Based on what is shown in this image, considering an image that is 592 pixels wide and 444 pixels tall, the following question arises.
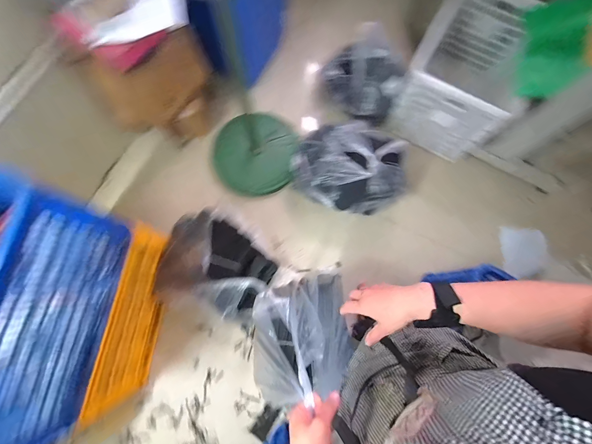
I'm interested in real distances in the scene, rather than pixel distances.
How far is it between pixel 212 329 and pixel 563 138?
1677 mm

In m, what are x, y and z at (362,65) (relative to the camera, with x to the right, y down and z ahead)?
(0.265, -0.625, 1.100)

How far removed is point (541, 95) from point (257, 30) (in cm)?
122.6

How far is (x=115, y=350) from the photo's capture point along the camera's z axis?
2.843 ft

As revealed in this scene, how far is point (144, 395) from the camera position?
3.456 ft

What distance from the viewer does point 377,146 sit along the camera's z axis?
40.86 inches

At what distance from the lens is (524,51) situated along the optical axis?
1008 millimetres

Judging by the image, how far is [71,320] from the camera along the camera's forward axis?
0.684 metres

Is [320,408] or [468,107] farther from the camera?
[468,107]

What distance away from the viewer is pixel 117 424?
1.032 metres

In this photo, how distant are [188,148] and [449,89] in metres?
1.091

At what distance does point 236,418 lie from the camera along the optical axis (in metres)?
1.049

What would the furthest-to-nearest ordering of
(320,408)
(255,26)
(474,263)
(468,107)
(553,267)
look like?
1. (255,26)
2. (474,263)
3. (468,107)
4. (553,267)
5. (320,408)

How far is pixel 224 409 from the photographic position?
1058 mm

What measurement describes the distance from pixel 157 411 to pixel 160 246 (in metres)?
0.642

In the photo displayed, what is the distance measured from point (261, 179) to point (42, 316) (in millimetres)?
860

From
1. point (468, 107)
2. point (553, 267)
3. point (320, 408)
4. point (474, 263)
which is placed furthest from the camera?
point (474, 263)

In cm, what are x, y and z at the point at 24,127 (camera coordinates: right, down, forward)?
(-88.7, -30.9, 89.7)

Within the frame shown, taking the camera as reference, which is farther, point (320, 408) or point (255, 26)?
point (255, 26)

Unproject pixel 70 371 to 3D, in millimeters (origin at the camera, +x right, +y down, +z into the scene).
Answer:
(-583, 388, 711)

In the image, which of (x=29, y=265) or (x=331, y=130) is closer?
(x=29, y=265)

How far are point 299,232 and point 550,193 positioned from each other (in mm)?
1048

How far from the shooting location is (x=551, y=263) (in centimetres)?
75.7
